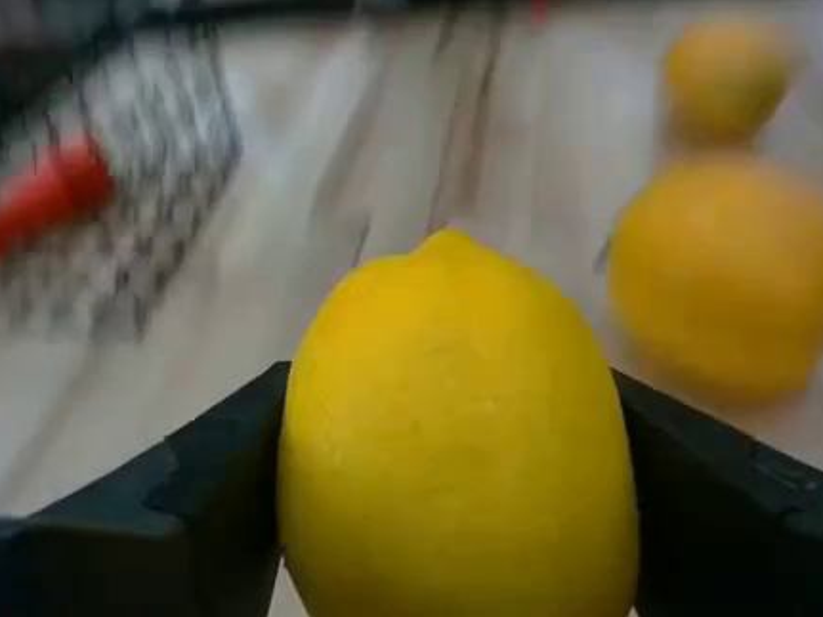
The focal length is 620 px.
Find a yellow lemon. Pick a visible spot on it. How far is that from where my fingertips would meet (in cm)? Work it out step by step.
Where the fingertips would meet: pixel (440, 389), depth ≈ 11.0 cm
Yellow lemon: pixel (741, 262), depth ≈ 20.2 cm
Forward = object depth - fingertip depth = 20.2 - 11.0 = 9.2 cm
Right of the fingertips ≈ 10.8 cm
Down from the fingertips ≈ -2.5 cm
Straight-line distance = √(forward² + right² + down²) = √(9.2² + 10.8² + (-2.5)²) = 14.4 cm
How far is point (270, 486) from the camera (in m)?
0.083
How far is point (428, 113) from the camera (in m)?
0.434
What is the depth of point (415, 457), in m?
0.069
